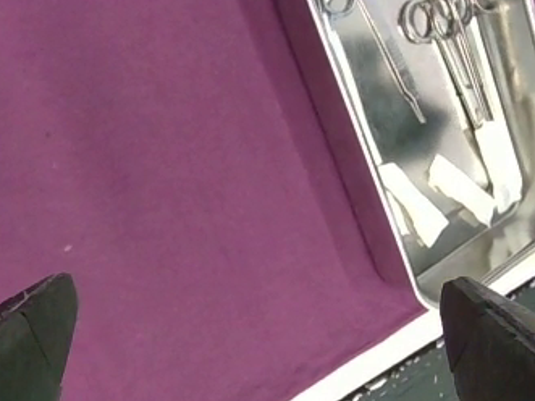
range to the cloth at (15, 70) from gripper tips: 22.0cm
